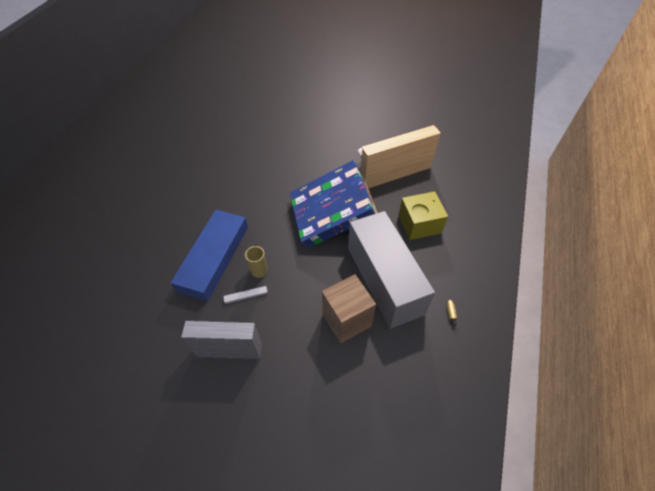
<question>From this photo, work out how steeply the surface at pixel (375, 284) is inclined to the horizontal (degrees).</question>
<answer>90</answer>
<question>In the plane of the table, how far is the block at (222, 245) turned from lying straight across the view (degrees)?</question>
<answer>72</answer>
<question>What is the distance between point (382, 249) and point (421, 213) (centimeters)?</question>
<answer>13</answer>
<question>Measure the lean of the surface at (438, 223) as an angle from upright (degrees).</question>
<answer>1</answer>
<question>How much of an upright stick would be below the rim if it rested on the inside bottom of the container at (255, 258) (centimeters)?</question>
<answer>5</answer>
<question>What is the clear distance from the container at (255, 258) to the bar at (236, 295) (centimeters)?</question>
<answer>2</answer>
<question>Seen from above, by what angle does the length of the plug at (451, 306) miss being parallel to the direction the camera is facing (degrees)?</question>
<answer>0</answer>
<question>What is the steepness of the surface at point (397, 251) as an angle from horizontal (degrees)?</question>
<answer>0</answer>
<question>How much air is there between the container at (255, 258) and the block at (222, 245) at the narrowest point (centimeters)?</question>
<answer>4</answer>
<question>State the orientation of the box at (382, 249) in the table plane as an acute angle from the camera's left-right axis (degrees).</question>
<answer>68</answer>
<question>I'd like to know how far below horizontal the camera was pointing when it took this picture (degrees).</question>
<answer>55</answer>
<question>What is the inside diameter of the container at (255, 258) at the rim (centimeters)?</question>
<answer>3</answer>
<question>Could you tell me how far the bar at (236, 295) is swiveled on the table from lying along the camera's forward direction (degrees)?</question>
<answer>75</answer>
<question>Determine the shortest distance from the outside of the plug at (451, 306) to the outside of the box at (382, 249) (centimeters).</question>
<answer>4</answer>
